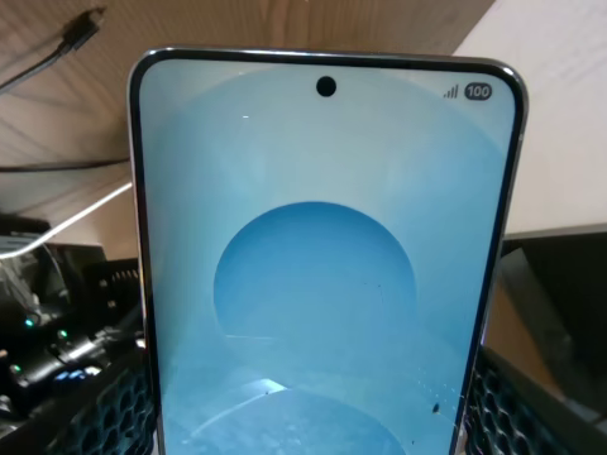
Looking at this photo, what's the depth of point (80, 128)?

about 40.9 centimetres

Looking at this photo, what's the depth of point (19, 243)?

about 56.9 centimetres

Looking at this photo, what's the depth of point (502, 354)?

about 97.0 centimetres

